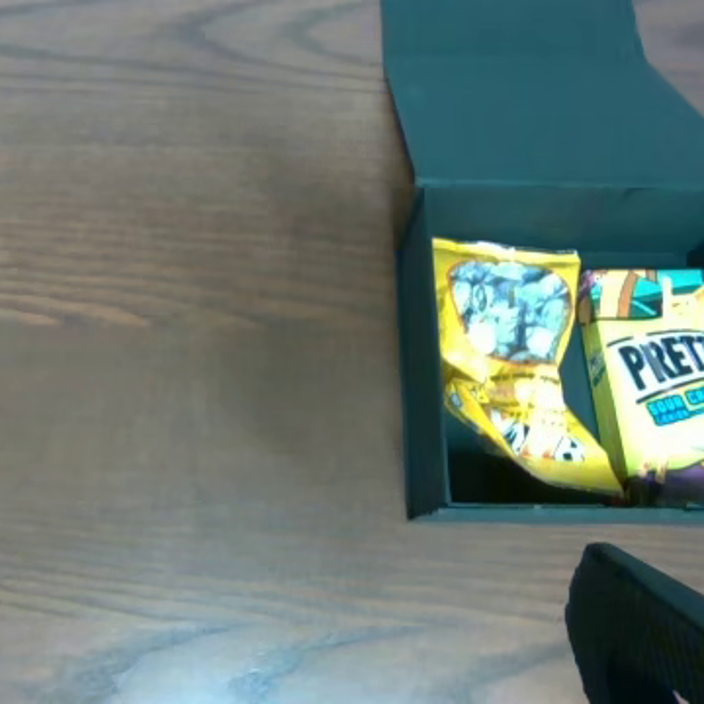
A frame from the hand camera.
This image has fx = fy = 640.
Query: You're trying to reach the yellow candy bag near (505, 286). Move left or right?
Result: right
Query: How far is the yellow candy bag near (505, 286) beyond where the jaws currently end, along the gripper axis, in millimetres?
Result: 293 mm
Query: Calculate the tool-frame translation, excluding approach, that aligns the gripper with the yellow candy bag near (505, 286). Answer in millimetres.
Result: 141 mm to the right / 61 mm down
